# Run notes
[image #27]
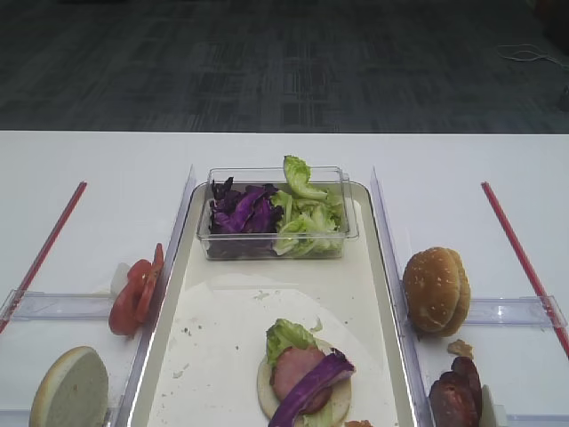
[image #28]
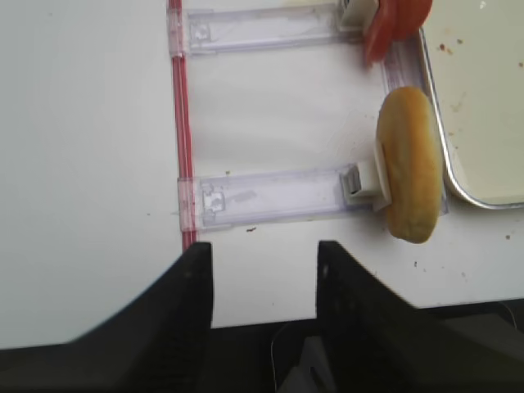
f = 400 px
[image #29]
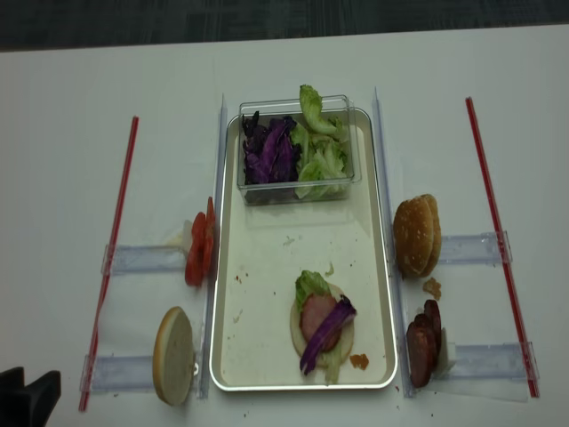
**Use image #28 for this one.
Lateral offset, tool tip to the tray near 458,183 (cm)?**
right 15 cm

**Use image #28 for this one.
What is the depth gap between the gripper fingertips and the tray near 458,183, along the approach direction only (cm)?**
approximately 17 cm

